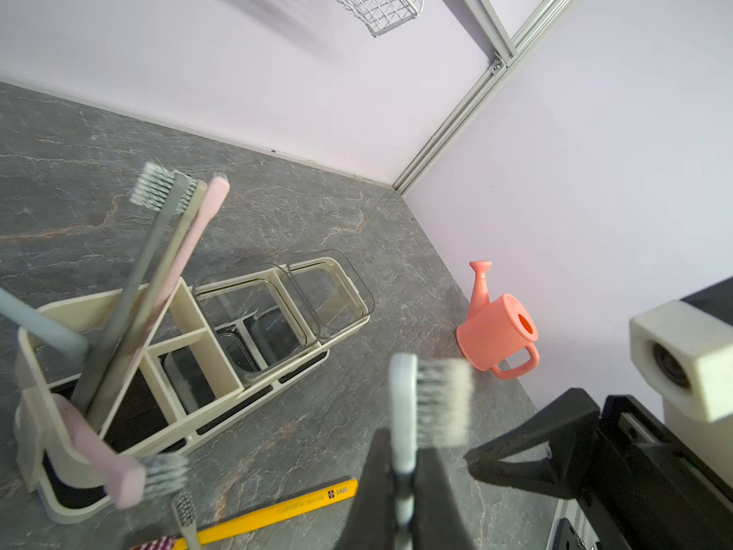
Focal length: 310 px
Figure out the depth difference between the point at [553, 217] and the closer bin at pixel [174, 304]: about 17.4 in
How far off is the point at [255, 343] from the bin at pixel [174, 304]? about 4.8 in
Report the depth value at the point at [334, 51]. about 20.0 in
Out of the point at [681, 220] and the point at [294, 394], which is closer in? the point at [294, 394]
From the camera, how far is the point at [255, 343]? about 12.6 in
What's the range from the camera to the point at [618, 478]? about 5.6 in
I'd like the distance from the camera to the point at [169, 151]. about 16.5 in
